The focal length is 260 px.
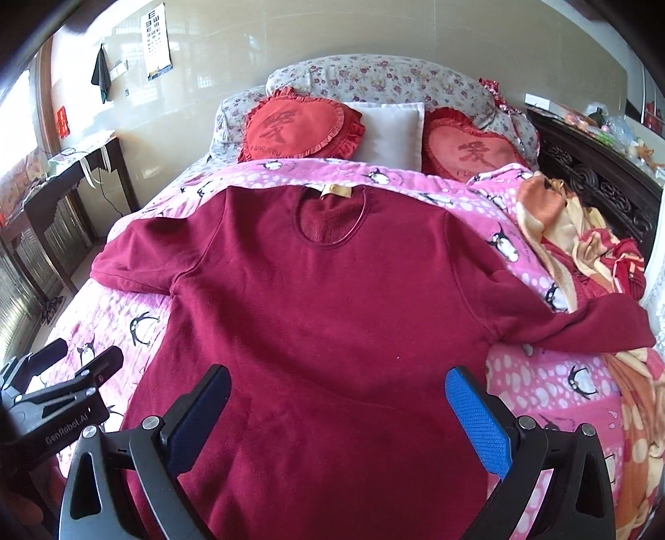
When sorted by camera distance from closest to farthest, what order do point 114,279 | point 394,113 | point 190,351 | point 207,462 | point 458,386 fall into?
point 458,386 → point 207,462 → point 190,351 → point 114,279 → point 394,113

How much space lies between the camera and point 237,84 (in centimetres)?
86.8

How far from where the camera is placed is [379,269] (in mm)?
267

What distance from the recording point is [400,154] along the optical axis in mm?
678

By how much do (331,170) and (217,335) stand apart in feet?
1.113

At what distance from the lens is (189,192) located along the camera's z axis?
0.427m

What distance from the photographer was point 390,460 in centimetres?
16.1

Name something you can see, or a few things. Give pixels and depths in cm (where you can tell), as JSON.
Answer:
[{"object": "tan label", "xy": [337, 190], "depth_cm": 33.4}, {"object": "plain white pillow", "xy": [390, 128], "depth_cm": 65.4}, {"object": "crumpled orange-red floral blanket", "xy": [582, 232]}]

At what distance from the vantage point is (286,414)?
19.4 centimetres

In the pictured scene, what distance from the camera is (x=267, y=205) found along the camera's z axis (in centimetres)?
33.4

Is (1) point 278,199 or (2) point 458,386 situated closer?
(2) point 458,386

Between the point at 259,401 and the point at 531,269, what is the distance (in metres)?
0.364

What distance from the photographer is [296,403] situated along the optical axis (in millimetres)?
197

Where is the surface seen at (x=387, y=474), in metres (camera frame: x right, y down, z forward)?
(0.040, 0.135, 0.155)

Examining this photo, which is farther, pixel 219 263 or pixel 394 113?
pixel 394 113

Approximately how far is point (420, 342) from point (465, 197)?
27.8 cm

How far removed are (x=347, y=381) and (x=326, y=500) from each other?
0.105 metres

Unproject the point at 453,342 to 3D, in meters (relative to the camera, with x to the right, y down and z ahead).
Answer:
(0.108, 0.044, 0.213)
